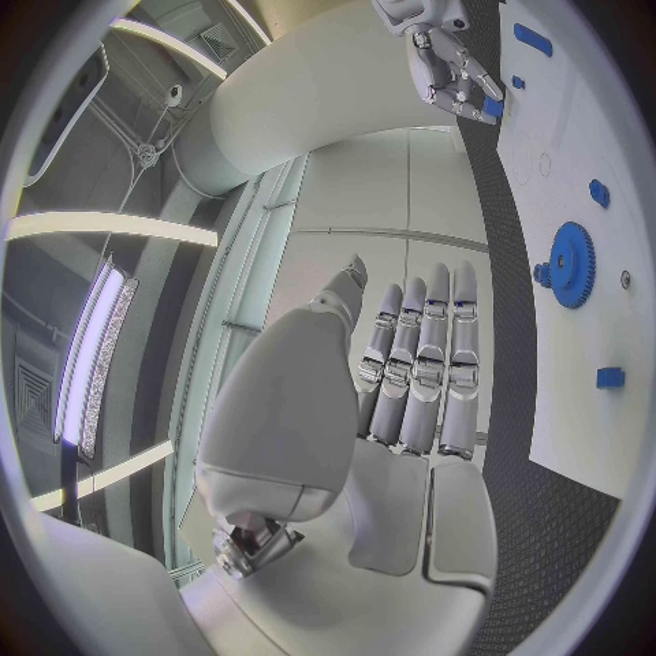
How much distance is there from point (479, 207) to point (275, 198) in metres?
1.958

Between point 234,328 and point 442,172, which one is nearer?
point 442,172

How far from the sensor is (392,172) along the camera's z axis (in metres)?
1.039

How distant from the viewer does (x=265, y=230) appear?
6.093 ft

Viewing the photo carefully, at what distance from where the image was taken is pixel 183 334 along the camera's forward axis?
1.362m

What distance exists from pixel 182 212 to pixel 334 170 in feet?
5.093

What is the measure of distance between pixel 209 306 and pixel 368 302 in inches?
56.68

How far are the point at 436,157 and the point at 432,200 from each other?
0.351m

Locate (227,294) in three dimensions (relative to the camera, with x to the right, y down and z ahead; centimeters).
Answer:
(-104.7, -29.7, 170.8)

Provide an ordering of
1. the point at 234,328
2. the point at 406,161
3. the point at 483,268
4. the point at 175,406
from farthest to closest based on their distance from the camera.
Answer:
the point at 234,328 > the point at 175,406 > the point at 406,161 > the point at 483,268

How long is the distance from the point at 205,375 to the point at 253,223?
54.05 inches

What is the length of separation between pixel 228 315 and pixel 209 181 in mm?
1102

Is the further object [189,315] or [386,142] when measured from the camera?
[189,315]

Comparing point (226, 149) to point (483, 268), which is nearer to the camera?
point (483, 268)

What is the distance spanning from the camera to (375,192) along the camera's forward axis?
105.9cm

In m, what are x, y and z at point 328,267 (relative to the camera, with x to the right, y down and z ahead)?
(-0.011, -0.303, 1.077)

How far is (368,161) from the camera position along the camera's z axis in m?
1.121

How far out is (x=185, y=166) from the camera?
1098mm

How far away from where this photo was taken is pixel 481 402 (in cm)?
68.7

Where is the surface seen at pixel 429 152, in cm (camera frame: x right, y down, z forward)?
(70.3, -101.5, 97.3)

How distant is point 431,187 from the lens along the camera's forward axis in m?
0.932

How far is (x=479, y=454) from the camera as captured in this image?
636mm

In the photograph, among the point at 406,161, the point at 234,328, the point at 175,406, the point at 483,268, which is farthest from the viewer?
the point at 234,328
